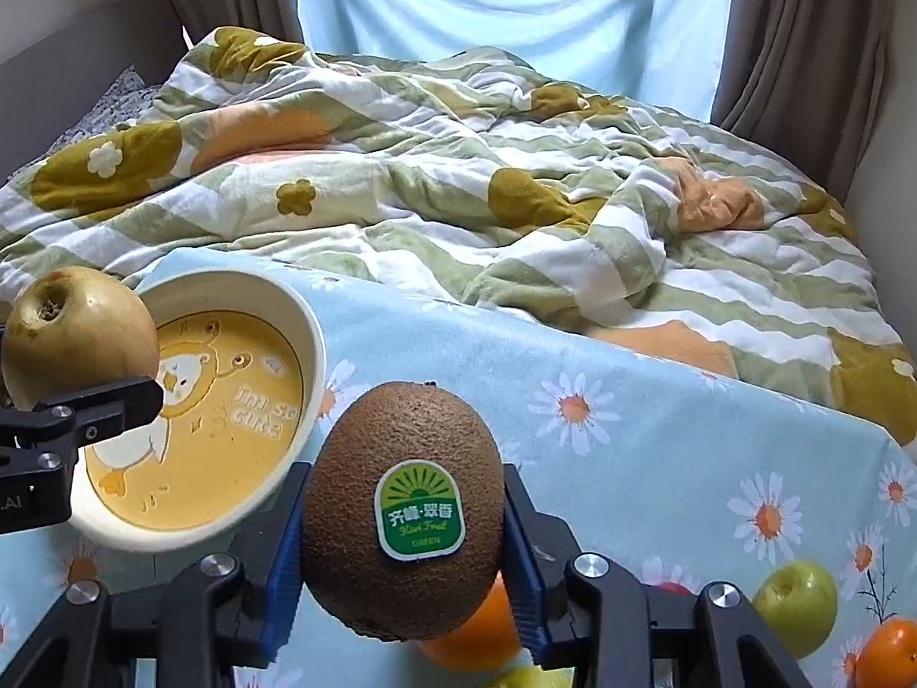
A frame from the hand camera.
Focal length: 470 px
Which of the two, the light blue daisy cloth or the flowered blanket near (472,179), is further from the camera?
the flowered blanket
